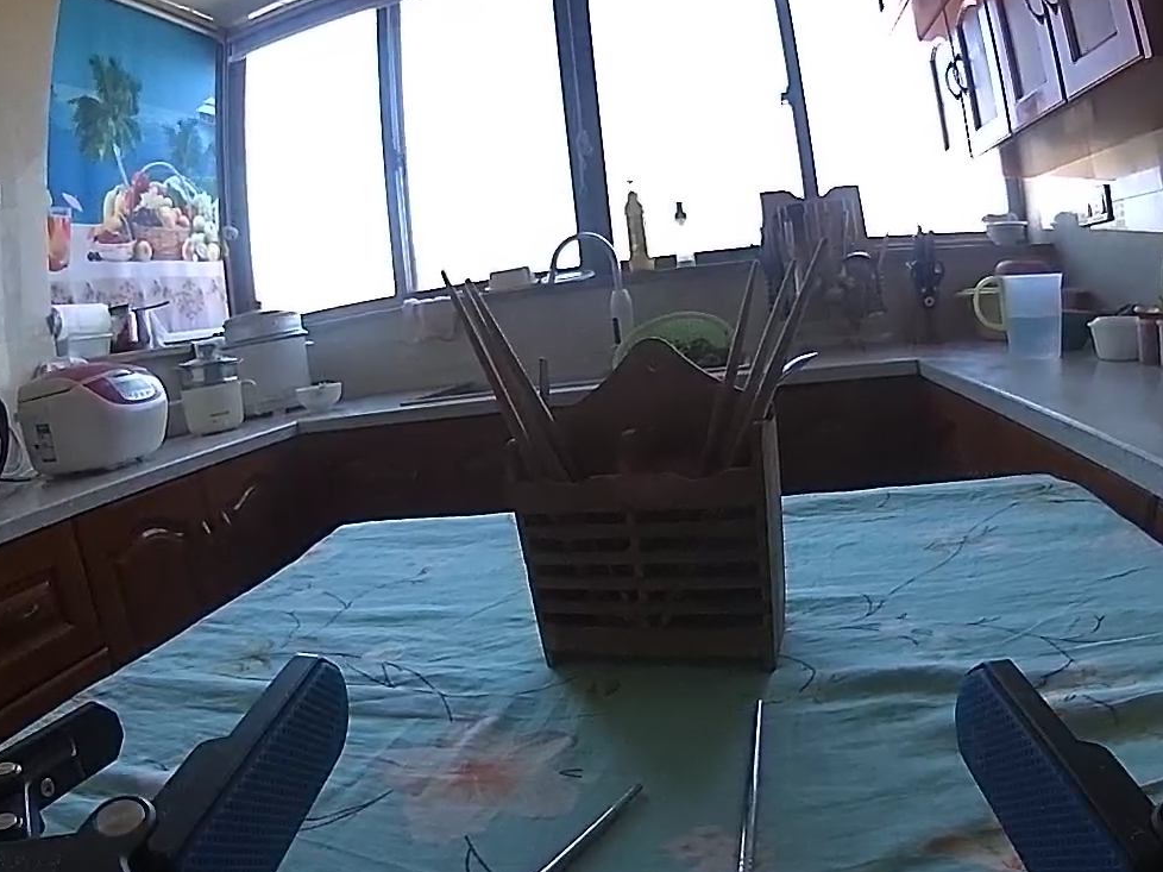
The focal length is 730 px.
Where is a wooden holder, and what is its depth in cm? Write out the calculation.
Location: (641, 569)
Opposite edges: (530, 586), (781, 541)
Size in the image = √((781 − 530)² + (586 − 541)²) = 255 px
Actual size ≈ 14.9 cm
Distance = focal length × actual size / size in the image = 730 × 14.9 / 255 = 42.7 cm
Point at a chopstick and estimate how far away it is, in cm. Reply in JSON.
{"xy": [747, 832], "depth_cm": 25.7}
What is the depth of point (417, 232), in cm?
226.1
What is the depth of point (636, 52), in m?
2.05
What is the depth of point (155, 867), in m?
0.06
